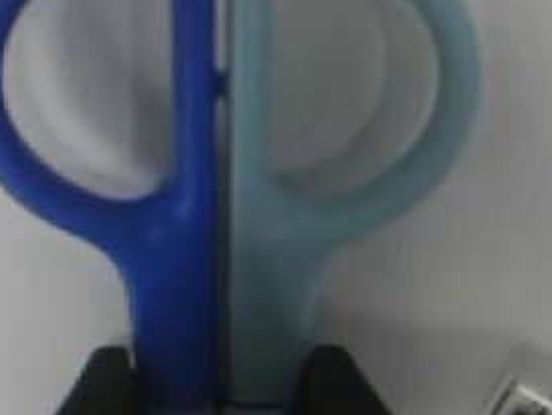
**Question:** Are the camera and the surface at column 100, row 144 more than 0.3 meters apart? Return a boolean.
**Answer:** false

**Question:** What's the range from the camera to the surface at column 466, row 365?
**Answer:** Along the camera's viewing axis, the surface at column 466, row 365 is 0.125 meters out.

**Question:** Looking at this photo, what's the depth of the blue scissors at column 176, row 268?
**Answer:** The scene depth at the blue scissors at column 176, row 268 is 0.102 meters.

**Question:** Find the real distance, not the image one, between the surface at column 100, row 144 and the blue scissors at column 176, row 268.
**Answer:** The vector from the surface at column 100, row 144 to the blue scissors at column 176, row 268 has a length of 0.020 meters.

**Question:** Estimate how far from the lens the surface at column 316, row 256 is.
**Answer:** In camera coordinates, the surface at column 316, row 256 has a depth of 0.105 meters.

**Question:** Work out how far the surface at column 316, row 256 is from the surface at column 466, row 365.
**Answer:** The 3D distance between the surface at column 316, row 256 and the surface at column 466, row 365 comes to 0.031 meters.

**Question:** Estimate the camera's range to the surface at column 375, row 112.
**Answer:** From where the picture was taken, the surface at column 375, row 112 is about 0.113 meters away.

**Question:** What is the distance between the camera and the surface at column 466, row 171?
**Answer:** The surface at column 466, row 171 has a depth from the camera of 0.116 meters.

